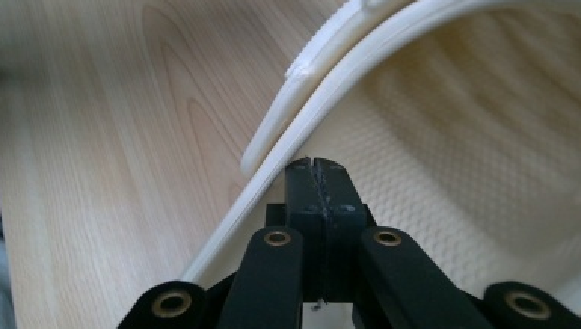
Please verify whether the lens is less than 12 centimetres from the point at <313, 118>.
Yep
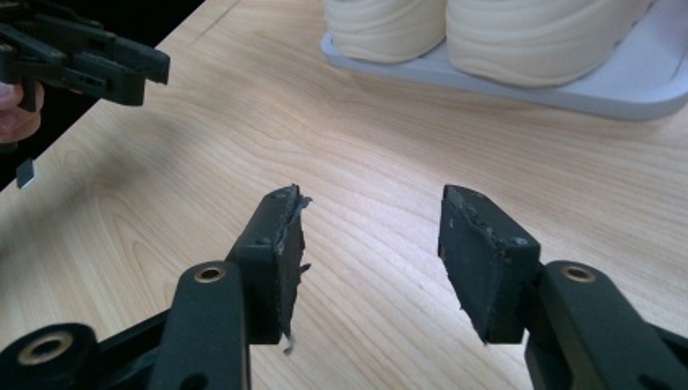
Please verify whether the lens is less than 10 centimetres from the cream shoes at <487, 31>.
Nope
